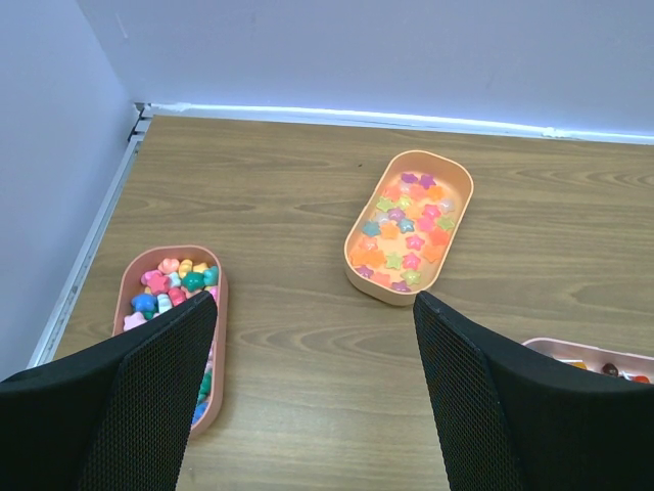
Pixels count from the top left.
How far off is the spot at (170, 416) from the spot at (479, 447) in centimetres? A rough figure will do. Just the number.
8
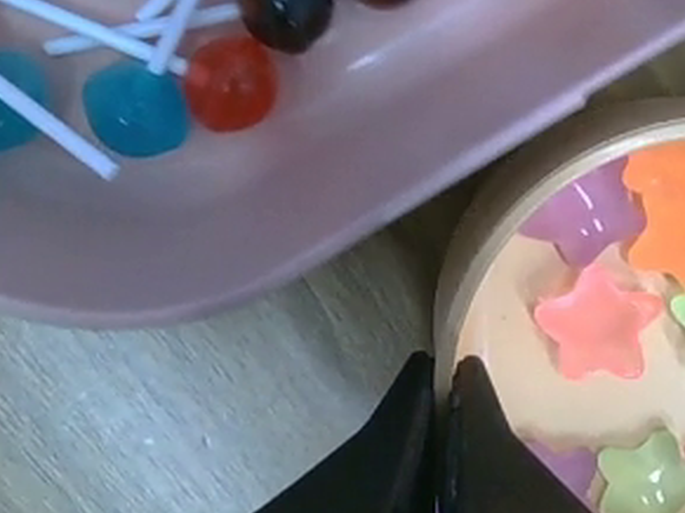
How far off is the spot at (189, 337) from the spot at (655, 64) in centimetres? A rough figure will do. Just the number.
10
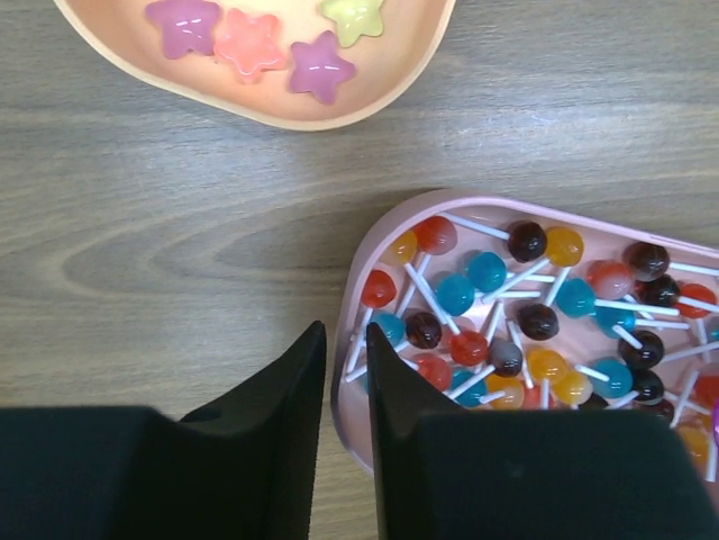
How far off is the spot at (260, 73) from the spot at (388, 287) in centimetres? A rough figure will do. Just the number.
8
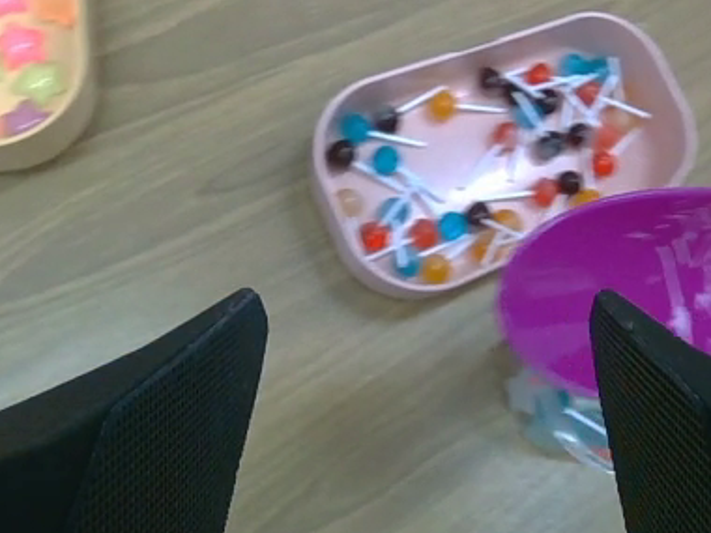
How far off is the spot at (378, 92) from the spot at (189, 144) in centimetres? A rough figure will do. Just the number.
9
